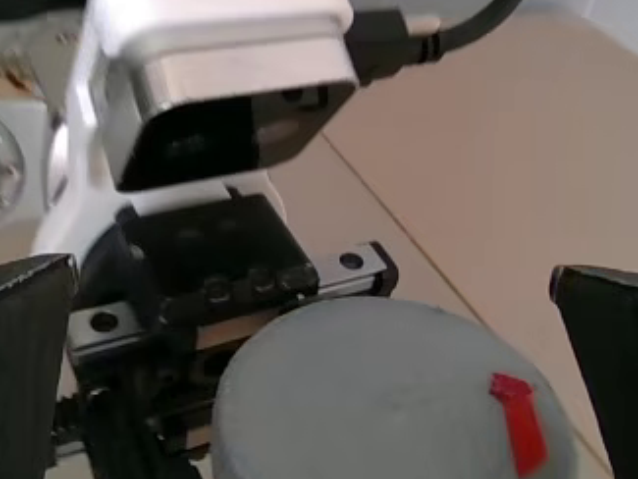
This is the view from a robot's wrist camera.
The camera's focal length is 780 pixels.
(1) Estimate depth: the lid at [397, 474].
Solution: approximately 96 mm
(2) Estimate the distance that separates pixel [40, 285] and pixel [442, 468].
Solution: approximately 53 mm
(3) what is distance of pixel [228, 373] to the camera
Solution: approximately 115 mm
